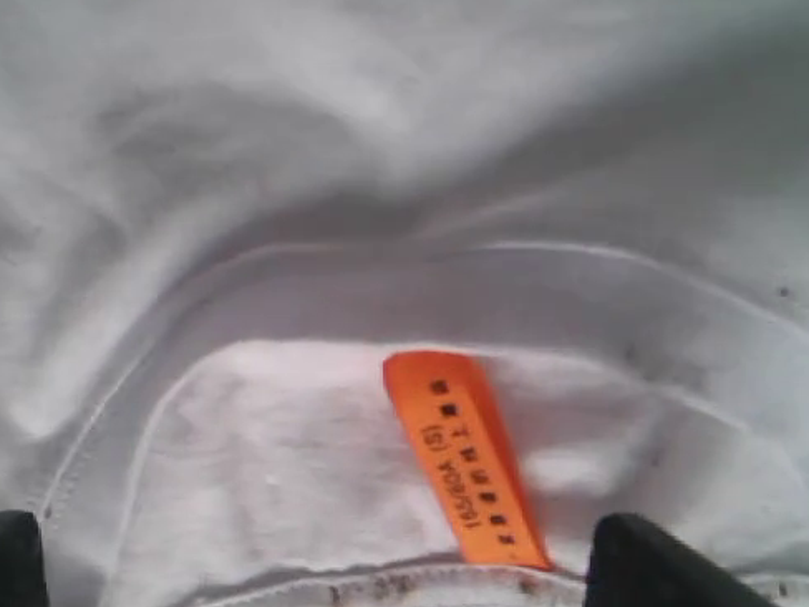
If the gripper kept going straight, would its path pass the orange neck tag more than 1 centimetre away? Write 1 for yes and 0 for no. 1
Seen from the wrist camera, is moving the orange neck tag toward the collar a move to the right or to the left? left
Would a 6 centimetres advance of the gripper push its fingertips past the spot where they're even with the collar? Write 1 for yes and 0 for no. 1
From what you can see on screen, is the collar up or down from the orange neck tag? up
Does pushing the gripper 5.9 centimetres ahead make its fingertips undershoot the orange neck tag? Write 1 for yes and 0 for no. 0
